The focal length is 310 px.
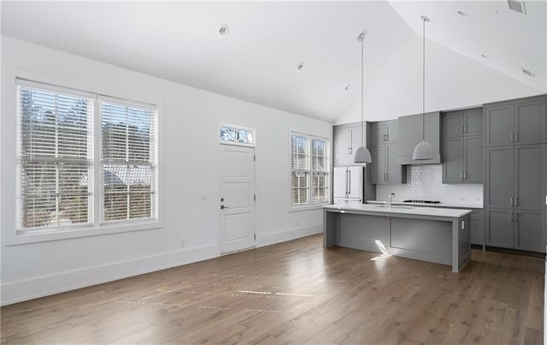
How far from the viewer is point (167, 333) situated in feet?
9.27

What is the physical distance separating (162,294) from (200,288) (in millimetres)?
461

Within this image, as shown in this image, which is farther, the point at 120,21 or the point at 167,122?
the point at 167,122

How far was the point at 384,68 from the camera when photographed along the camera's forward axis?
7.27 metres

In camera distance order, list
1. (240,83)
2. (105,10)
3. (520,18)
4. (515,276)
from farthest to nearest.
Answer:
(240,83) → (515,276) → (105,10) → (520,18)

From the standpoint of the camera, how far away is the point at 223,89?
5605 millimetres

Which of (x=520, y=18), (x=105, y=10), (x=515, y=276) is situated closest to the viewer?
(x=520, y=18)

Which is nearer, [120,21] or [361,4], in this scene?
[120,21]

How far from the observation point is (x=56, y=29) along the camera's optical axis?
142 inches

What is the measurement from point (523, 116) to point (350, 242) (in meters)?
3.84

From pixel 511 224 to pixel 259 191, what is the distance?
4731 mm

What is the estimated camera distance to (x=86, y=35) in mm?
3773

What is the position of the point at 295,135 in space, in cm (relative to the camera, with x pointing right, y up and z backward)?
(52, 88, -738)

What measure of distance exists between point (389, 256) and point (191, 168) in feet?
12.4

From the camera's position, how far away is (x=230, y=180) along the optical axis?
232 inches

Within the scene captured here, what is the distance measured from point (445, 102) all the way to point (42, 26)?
6915 mm

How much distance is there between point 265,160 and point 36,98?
13.0ft

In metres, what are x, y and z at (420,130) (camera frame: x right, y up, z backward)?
(3.23, 0.92, -6.82)

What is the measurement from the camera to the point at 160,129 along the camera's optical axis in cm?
484

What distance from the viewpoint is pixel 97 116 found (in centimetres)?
421

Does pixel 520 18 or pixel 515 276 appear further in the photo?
pixel 515 276

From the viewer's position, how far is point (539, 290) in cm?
377

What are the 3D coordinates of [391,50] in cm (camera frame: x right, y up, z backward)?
(254, 264, -668)
